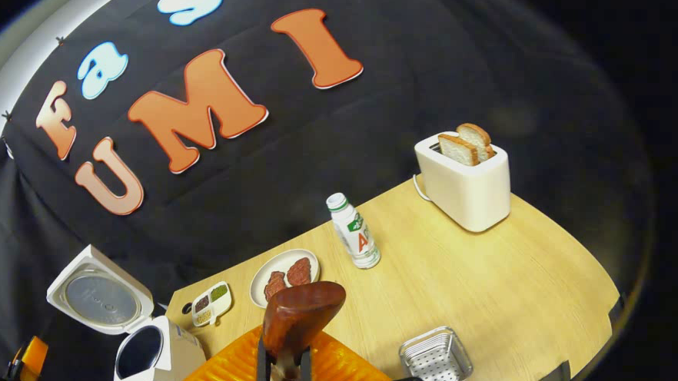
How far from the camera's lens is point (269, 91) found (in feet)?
1.973

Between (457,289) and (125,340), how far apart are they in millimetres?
732

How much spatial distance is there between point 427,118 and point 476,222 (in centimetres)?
44.3

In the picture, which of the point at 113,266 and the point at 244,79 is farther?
the point at 244,79

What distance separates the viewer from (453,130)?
768 mm

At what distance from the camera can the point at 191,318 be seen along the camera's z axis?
552 mm

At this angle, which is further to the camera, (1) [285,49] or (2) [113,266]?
(1) [285,49]

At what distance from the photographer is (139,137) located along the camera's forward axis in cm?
53.7

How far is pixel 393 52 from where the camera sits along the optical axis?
623 mm

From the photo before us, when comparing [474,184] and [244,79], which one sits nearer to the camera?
[474,184]

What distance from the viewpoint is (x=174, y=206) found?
2.138 ft

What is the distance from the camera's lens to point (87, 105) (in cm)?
42.3

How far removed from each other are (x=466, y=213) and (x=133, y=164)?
89.5 cm

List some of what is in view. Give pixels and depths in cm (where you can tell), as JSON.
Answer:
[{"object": "small divided dish", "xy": [211, 303], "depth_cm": 57.6}, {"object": "small bottle", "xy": [353, 231], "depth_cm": 46.6}, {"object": "rice cooker", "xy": [147, 358]}, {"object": "white toaster", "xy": [466, 177], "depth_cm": 39.5}, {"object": "wooden table", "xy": [493, 289]}, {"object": "metal mesh chopstick holder", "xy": [437, 357]}]

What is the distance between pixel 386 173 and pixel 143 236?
0.874 meters

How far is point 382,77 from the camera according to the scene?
25.67 inches

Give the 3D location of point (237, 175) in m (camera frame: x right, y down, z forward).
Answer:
(-0.292, -0.054, 0.672)

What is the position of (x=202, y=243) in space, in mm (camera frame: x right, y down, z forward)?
(-460, 203, 728)
